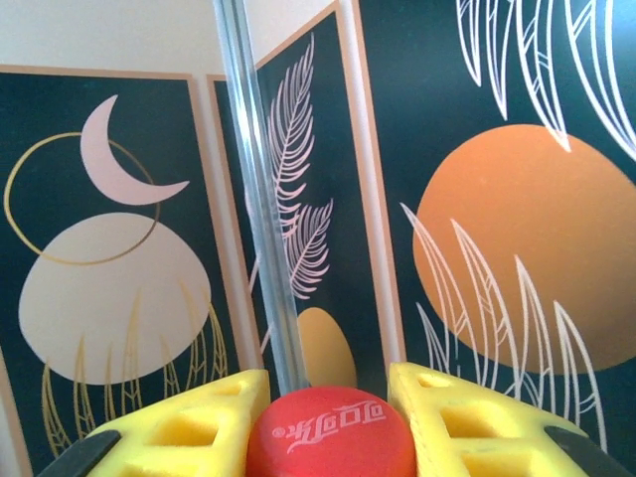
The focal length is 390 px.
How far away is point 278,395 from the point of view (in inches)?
28.74

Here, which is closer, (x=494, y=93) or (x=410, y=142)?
(x=494, y=93)

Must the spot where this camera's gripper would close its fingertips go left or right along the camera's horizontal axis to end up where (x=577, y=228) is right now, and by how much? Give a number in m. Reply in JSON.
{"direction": "right", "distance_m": 0.205}

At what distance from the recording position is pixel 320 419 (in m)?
0.070

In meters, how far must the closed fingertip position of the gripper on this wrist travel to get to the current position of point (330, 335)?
0.552

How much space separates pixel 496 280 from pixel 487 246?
0.110 ft

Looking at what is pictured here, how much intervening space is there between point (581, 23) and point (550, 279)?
0.198 metres

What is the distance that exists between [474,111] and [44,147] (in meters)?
0.540

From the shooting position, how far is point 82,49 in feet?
1.804

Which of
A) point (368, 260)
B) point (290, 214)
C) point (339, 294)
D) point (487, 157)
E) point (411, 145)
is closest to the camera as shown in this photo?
point (487, 157)

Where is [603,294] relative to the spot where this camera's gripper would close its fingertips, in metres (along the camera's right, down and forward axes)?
(0.221, 0.006, 0.210)

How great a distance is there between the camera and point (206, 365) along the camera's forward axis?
65.4cm

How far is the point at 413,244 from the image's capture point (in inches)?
17.85

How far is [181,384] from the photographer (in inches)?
24.83

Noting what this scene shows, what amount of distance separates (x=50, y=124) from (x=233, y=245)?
12.31 inches

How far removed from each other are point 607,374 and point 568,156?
0.177 metres

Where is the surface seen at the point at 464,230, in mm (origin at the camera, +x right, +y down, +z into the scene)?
(148, -13, 394)

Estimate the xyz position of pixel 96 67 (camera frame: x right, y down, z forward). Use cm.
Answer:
(-31.8, -25.3, 56.0)

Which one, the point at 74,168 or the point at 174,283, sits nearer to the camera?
the point at 74,168

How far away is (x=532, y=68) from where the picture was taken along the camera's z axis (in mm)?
314

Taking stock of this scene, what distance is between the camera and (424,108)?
40.4 centimetres

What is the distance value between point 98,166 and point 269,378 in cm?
45.4

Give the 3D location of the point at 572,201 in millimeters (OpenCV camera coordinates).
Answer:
(202, -33, 308)

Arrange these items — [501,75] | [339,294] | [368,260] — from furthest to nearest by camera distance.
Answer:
[339,294] > [368,260] > [501,75]

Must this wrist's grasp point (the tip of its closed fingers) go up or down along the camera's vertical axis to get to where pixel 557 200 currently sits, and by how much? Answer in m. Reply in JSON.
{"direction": "up", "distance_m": 0.069}

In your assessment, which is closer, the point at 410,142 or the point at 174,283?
the point at 410,142

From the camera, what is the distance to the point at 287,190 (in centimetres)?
65.3
